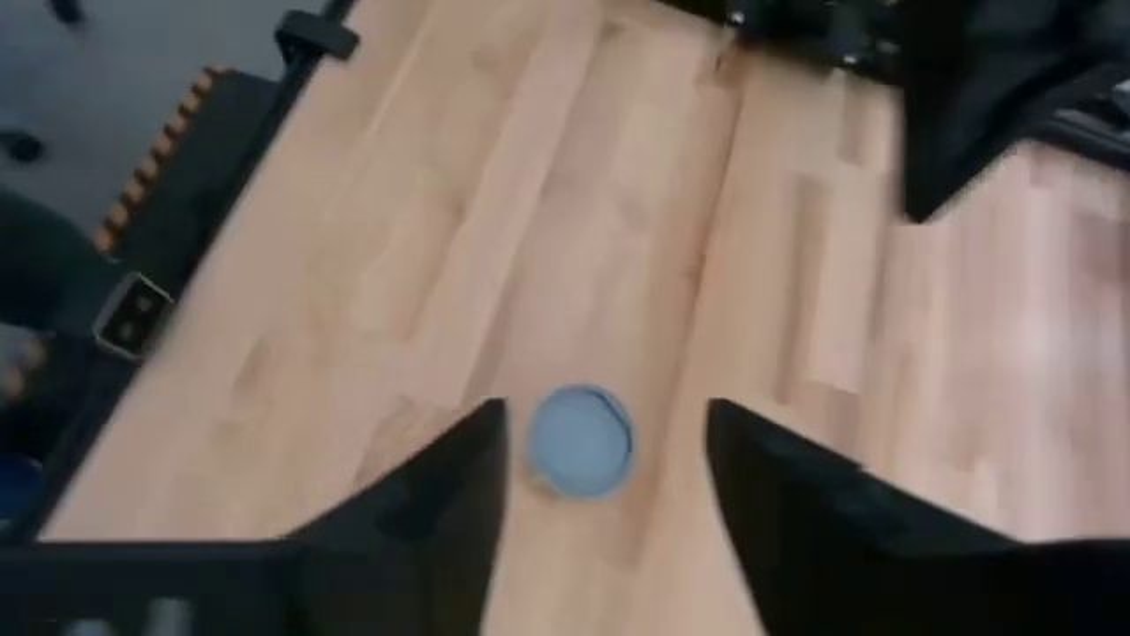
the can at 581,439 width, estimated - 6 cm.
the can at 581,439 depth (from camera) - 33 cm.
